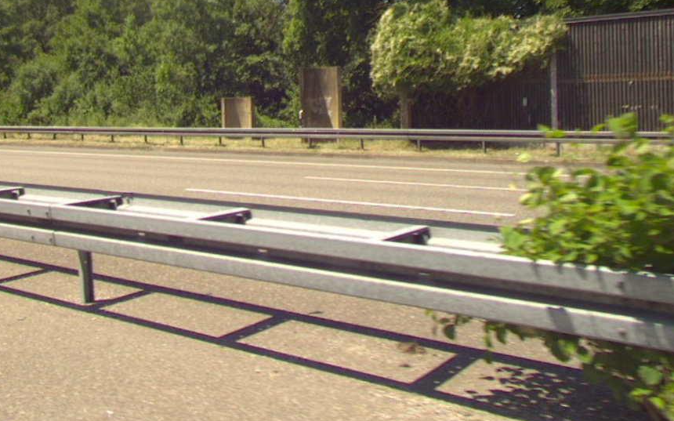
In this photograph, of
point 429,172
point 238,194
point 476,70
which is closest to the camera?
point 238,194

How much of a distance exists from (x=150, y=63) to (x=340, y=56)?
13414 millimetres

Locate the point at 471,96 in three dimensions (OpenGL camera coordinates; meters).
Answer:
(4.16, 3.52, -25.36)

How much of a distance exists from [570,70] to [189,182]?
42.2 feet

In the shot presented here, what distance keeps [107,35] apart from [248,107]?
70.1 ft

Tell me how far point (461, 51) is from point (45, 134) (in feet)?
62.9

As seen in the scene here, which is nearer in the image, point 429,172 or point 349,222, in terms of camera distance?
point 349,222

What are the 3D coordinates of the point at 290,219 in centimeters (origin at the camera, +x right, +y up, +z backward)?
(-61, -11, -1010)

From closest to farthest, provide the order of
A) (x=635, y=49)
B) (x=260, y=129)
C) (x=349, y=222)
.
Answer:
(x=349, y=222) < (x=635, y=49) < (x=260, y=129)

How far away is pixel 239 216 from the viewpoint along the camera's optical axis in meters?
10.4

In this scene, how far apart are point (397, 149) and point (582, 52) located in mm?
6008

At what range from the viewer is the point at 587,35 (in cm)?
2308

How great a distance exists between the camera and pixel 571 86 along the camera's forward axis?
23529 mm

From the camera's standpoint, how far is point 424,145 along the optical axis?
25634 mm

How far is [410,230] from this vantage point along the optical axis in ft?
30.4

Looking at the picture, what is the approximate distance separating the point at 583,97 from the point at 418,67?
4615mm

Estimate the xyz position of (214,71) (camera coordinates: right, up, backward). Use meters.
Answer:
(-5.55, 6.08, -34.90)

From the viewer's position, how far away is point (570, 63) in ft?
76.7

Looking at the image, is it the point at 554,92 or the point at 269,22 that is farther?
the point at 269,22

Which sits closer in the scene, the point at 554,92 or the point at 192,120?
the point at 554,92

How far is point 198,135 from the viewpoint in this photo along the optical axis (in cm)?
2846

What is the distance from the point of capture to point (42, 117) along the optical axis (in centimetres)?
3788

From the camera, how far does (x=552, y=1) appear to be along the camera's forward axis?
1111 inches
